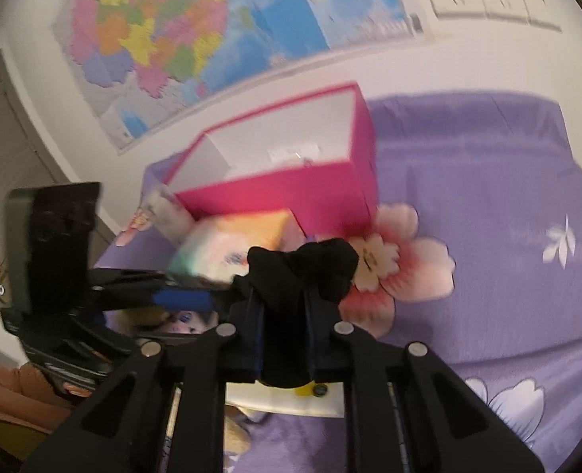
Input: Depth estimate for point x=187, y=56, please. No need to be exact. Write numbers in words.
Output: Three hundred fifty-two millimetres.
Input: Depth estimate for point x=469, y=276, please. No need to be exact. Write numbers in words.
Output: One hundred sixty-four millimetres.
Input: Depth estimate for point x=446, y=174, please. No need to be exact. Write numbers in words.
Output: Two hundred forty-seven millimetres.
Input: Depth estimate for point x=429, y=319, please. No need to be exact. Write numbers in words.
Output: One hundred sixty-two millimetres.
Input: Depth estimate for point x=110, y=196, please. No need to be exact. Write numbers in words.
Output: Nine hundred eighty-one millimetres.
